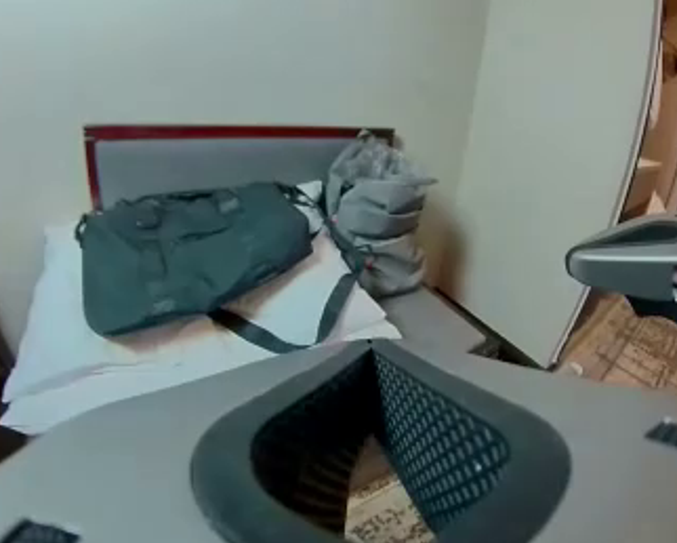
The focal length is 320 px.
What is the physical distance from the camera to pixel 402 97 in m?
0.945

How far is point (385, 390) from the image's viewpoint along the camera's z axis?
10.0cm

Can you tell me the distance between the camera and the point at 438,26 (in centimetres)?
85.0

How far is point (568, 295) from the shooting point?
1026mm

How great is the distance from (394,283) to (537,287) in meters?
0.671

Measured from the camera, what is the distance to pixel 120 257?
0.563 meters

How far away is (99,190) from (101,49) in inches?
13.13

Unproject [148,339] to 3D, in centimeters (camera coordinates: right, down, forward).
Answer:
(-35.9, 14.4, 58.3)

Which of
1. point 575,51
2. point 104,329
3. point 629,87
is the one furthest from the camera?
point 575,51

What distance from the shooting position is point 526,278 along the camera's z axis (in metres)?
1.165

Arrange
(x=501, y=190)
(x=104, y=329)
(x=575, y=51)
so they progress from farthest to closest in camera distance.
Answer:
(x=501, y=190) > (x=575, y=51) > (x=104, y=329)

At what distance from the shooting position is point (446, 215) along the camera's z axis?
1.387 m

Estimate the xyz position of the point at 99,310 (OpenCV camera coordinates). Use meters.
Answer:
(-0.412, 0.088, 0.506)

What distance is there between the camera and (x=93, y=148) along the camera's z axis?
2.006ft

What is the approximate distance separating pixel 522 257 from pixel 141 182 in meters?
1.302

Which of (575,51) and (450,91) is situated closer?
(575,51)

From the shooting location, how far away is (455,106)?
1.073 m

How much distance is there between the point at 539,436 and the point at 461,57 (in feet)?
4.265

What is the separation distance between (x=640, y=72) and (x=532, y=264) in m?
0.773

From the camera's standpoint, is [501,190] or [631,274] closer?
[631,274]

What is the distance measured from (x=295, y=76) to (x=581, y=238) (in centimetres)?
107.0

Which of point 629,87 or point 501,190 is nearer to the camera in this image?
point 629,87

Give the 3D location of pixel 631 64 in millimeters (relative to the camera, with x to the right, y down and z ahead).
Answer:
(886, -556, 585)
